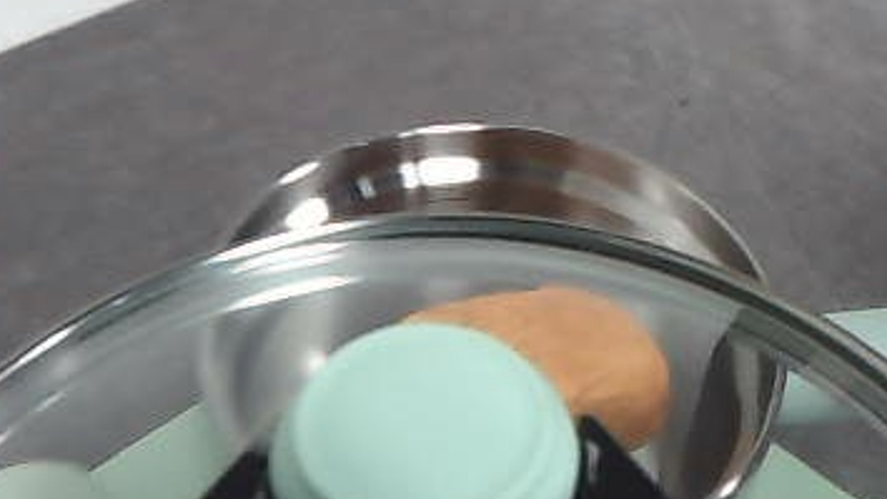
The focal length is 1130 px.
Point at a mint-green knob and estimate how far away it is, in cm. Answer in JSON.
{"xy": [427, 455], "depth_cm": 10.7}
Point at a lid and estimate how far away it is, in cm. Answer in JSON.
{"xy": [61, 467], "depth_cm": 16.7}
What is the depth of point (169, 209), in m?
0.540
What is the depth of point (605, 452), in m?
0.110
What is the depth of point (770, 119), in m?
0.603
